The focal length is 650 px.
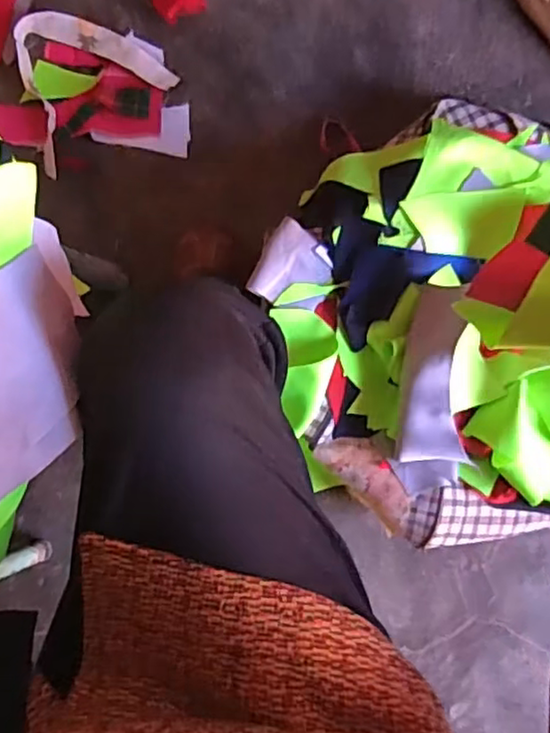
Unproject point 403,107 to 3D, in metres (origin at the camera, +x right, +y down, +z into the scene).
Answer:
(0.153, -0.313, 0.799)

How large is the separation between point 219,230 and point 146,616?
507 mm

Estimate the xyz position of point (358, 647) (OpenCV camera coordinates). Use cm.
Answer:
(4.2, 14.6, 34.5)

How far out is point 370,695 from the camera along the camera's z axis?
337 millimetres

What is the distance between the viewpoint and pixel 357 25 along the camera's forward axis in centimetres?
78.3

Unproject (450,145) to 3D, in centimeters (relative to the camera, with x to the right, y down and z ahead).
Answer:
(18.3, -23.4, 70.2)

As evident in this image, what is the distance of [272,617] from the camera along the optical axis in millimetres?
325

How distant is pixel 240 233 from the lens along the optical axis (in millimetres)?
757

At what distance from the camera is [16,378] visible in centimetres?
33.4

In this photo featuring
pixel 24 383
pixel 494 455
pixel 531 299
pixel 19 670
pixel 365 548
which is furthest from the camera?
pixel 365 548

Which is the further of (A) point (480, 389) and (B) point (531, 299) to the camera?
(A) point (480, 389)

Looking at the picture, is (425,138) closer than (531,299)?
No

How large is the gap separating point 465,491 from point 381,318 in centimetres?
20.1

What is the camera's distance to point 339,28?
781 mm

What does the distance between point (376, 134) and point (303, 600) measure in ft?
2.040

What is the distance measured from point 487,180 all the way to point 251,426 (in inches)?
19.63

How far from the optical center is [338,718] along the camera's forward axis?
1.076ft

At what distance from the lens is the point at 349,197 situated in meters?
0.681

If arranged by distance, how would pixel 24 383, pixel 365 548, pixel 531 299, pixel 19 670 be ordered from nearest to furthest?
pixel 24 383 < pixel 19 670 < pixel 531 299 < pixel 365 548

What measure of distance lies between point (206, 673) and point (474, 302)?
31.9 centimetres

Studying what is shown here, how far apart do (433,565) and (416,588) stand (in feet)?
0.111

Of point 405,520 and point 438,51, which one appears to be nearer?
point 405,520

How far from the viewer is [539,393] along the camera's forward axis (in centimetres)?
68.8
